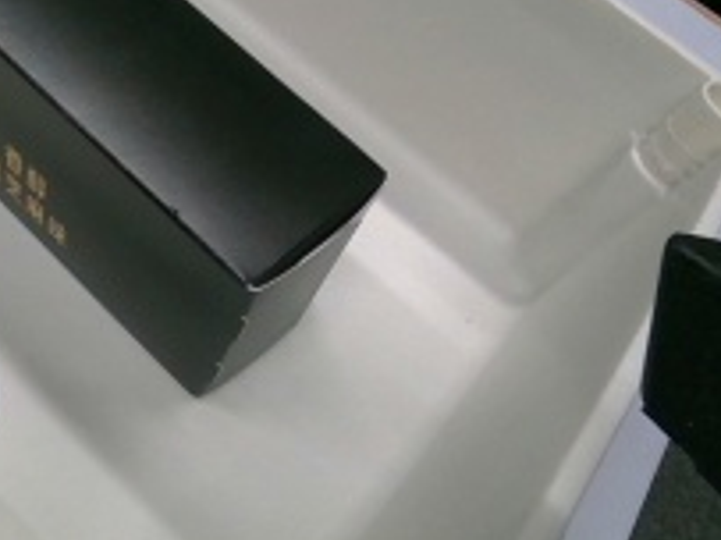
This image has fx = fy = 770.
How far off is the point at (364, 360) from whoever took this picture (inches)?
roughly 8.5in

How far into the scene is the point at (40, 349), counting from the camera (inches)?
roughly 7.0in

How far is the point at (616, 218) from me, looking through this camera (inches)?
roughly 8.9in

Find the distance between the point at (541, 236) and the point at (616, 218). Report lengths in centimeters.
roughly 3.0cm

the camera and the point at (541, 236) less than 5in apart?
no

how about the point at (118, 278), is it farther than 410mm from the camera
no

